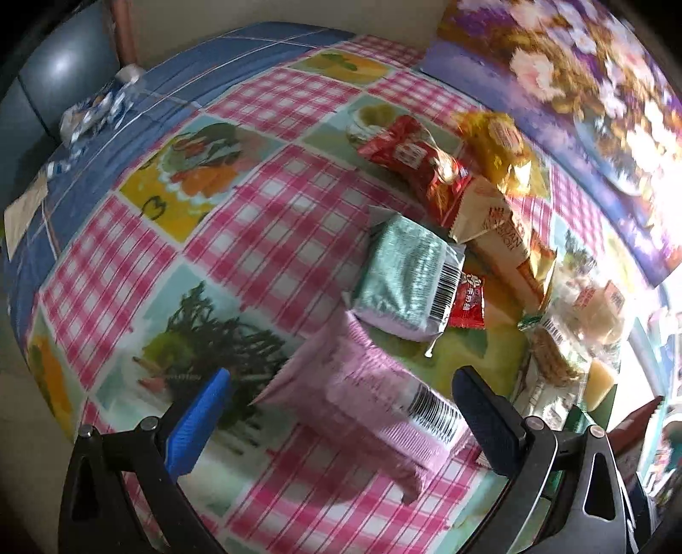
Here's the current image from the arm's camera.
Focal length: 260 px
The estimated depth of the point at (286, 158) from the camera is 18.4 centimeters.
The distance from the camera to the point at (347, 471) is 12.1 centimeters.
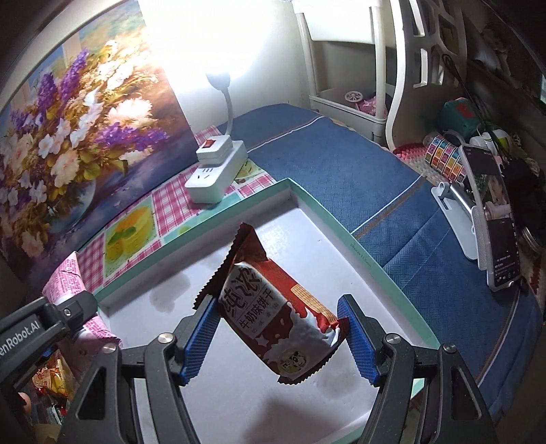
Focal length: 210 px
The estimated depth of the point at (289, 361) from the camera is 8.9 centimeters.
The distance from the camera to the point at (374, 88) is 51.6 centimeters.
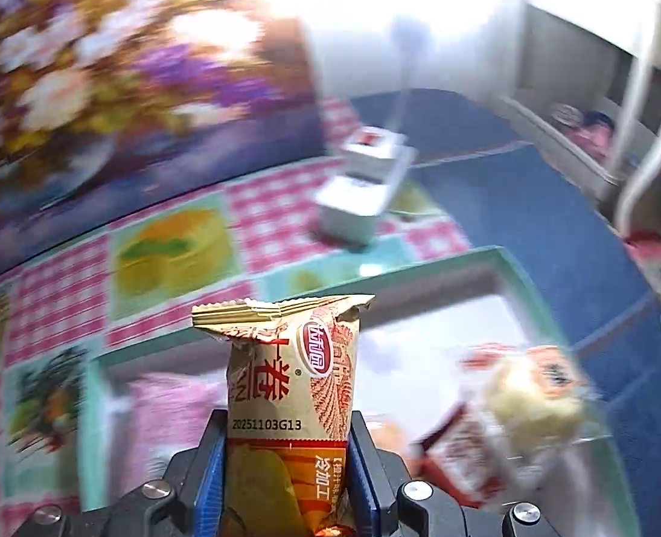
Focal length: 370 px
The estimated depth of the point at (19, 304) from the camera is 27.4 centimeters.
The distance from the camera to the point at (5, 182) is 26.4 centimeters.
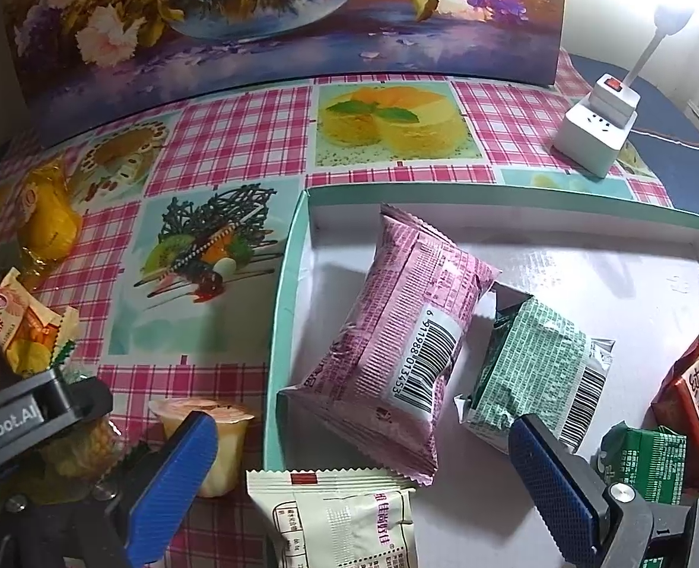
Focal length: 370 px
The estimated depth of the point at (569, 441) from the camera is 11.3 centimeters.
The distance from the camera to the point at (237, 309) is 18.5 centimeters.
